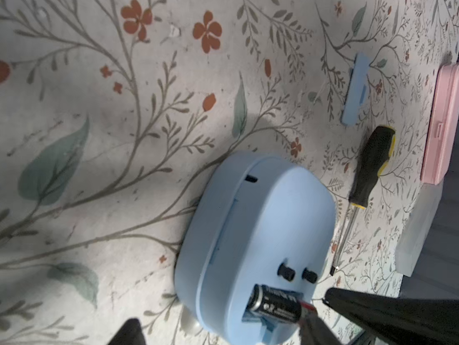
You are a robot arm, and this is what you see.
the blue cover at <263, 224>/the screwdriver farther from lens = screwdriver
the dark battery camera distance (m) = 0.134
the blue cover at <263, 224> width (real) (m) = 0.066
